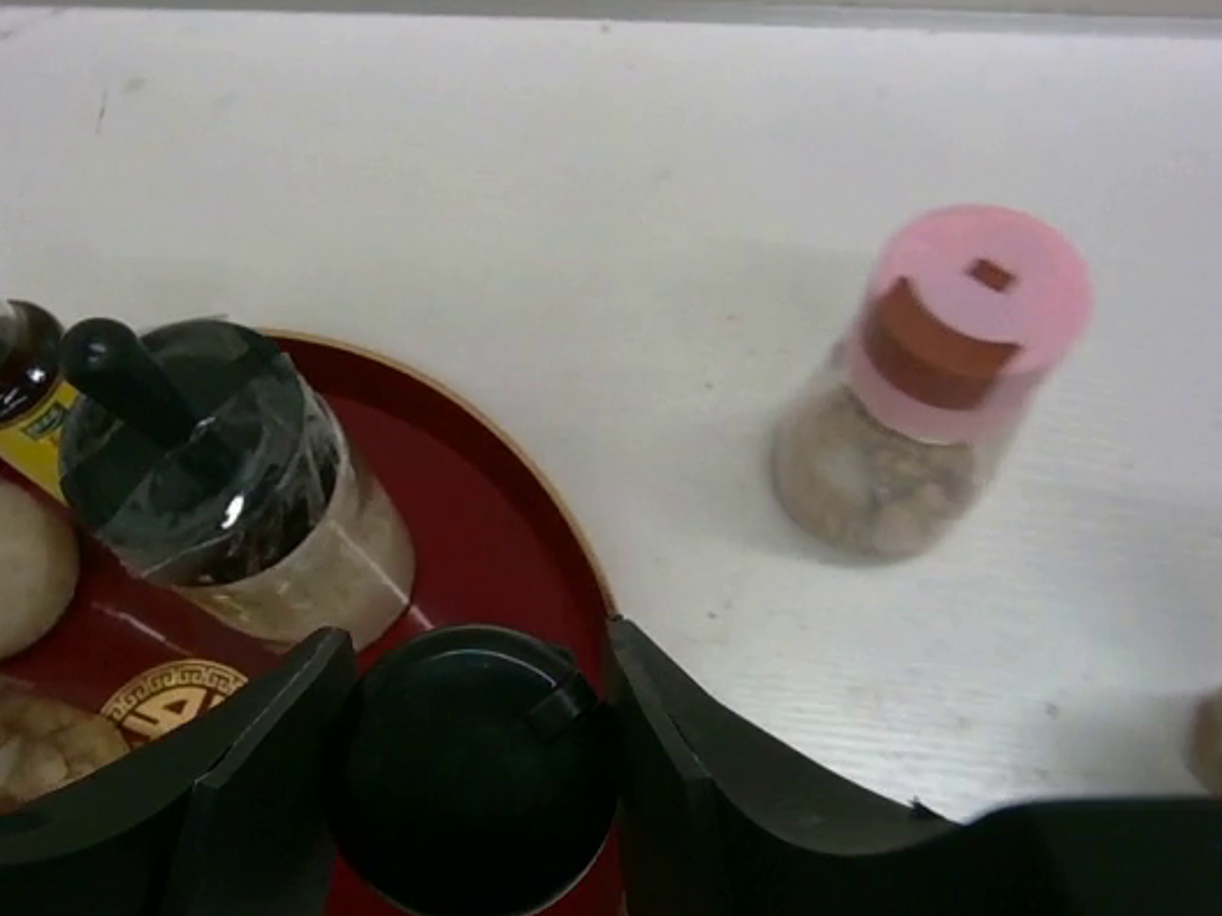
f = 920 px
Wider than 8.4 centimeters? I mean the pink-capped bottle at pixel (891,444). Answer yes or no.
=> no
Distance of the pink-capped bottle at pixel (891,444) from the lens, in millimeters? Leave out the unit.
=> 233
